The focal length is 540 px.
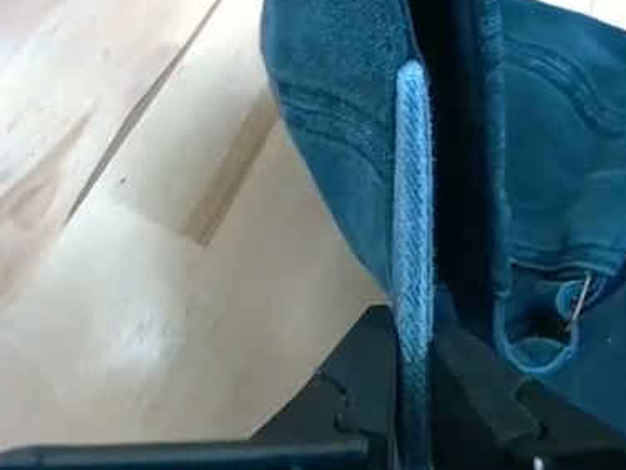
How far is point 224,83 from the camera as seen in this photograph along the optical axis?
0.221m

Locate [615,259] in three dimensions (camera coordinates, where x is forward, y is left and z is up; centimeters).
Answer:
(15.6, -9.2, -0.8)

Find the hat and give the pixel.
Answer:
(558, 269)

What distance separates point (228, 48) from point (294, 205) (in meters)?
0.070

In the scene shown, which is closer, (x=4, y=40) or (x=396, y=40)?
(x=396, y=40)

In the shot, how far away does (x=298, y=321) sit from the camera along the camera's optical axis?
0.207 metres

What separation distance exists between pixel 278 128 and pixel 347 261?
6.2 cm

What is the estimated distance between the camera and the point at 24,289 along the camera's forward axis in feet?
0.577

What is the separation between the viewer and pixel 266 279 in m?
0.206

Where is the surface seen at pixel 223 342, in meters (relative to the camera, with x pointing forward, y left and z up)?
(0.195, 0.031, -0.038)

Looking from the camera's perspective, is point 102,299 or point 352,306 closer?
point 102,299

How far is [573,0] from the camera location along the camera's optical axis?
1.072 feet

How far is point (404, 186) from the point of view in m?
0.090

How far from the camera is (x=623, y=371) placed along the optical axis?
0.163m

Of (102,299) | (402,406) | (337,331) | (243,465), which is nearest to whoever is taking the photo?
(243,465)

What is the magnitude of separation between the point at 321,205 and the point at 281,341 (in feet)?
0.191

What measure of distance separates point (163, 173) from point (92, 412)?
0.084m

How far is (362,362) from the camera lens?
0.080m
